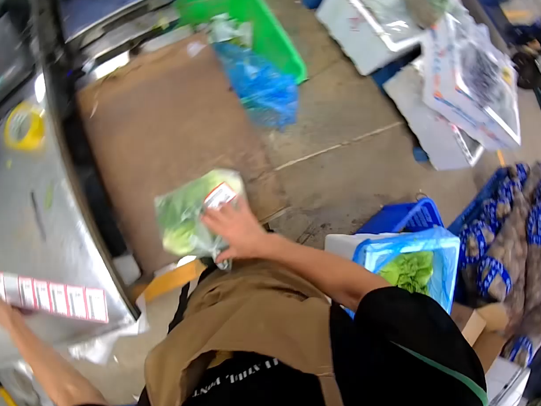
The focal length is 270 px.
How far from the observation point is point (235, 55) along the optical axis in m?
1.229

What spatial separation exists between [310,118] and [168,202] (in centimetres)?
102.7

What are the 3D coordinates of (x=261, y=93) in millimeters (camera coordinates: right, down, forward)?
(-27, -406, 957)

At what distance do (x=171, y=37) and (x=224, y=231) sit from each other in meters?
0.714

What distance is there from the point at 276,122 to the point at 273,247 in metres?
0.691

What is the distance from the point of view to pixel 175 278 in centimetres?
129.2

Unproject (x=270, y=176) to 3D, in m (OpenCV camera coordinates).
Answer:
(-0.001, -0.072, 0.732)

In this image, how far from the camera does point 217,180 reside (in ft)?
2.040

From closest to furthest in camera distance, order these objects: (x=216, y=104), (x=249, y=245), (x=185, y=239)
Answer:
(x=249, y=245)
(x=185, y=239)
(x=216, y=104)

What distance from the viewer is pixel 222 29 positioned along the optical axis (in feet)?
3.894

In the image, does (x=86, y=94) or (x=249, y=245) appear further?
(x=86, y=94)

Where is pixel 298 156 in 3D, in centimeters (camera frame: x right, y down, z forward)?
(15.0, -24.4, 140.4)

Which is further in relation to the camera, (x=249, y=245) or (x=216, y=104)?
(x=216, y=104)

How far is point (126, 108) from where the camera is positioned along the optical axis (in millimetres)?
654

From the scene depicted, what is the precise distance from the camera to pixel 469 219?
149.0 centimetres

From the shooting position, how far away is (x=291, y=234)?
1.331 meters

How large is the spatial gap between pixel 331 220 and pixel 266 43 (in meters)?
0.959

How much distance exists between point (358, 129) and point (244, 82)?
27.42 inches

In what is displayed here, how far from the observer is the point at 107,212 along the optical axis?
39.70 inches

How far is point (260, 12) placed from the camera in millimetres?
1059

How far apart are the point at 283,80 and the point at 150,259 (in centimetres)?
81.9

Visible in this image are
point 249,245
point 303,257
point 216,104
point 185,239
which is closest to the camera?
point 303,257
